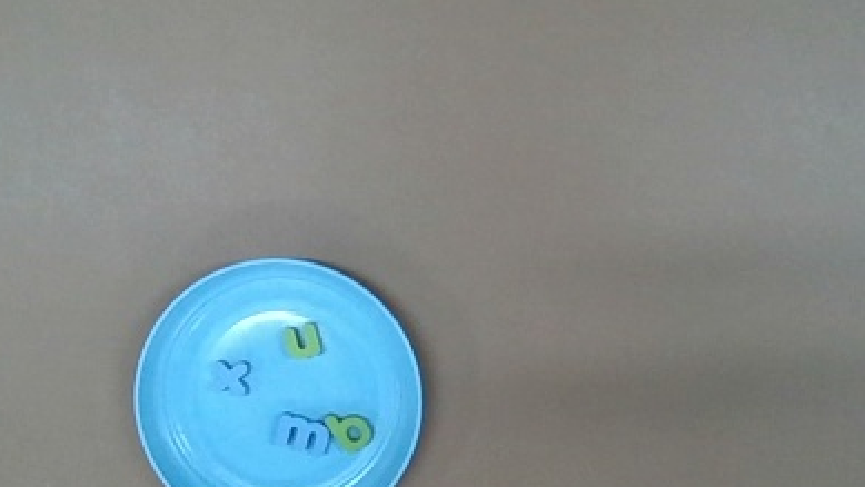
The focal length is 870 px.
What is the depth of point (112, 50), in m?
0.60
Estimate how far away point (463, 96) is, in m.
0.60
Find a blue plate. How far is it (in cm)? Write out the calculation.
Location: (276, 376)
Edges: (136, 399), (421, 399)
Span in the image = 421 - 136 = 285 px
Real span: about 19.9 cm
Depth = focal length * real span / span in the image = 870 * 19.9 / 285 = 60.7 cm
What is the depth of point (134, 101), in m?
0.60
